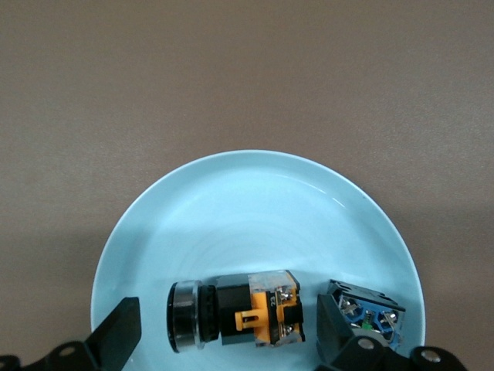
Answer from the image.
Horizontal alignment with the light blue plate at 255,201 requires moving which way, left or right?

right

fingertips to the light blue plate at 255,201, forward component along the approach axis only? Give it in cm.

2.1

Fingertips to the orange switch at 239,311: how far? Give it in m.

0.020

